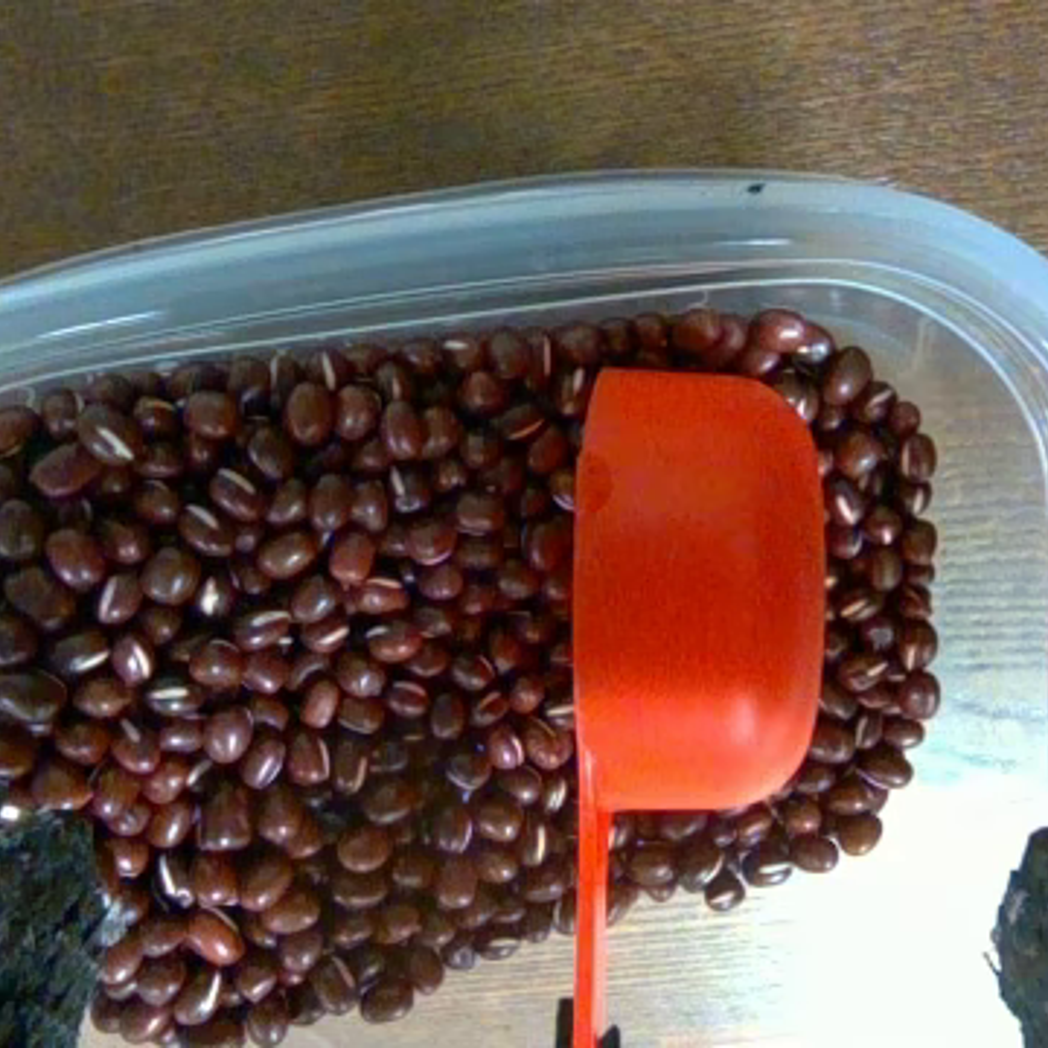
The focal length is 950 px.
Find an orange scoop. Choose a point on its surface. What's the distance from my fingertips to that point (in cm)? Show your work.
Where the fingertips would meet: at (563, 868), depth ≈ 9.5 cm
Orange scoop: at (700, 522), depth ≈ 10.5 cm
Ahead = object depth - fingertip depth = 10.5 - 9.5 = 1.0 cm
Right of the fingertips ≈ 1.5 cm
Down from the fingertips ≈ -3.5 cm
Distance = √(ahead² + right² + down²) = √(1.0² + 1.5² + (-3.5)²) = 3.9 cm
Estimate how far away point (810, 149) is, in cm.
16.1
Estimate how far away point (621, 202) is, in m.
0.095
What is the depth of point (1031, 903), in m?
0.090
